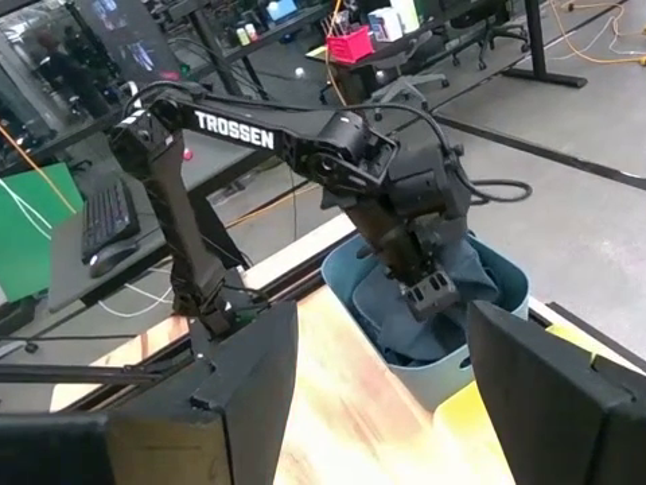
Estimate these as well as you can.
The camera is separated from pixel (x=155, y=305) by 9.1 feet.
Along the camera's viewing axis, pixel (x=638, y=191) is 6.3 feet out.
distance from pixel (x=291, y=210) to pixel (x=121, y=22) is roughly 6.7 feet
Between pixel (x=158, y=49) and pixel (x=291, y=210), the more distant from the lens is pixel (x=291, y=210).
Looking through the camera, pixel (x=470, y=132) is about 10.0 feet away.
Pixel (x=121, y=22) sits 3.7 feet from the camera.
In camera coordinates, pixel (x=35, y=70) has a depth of 10.8 feet.
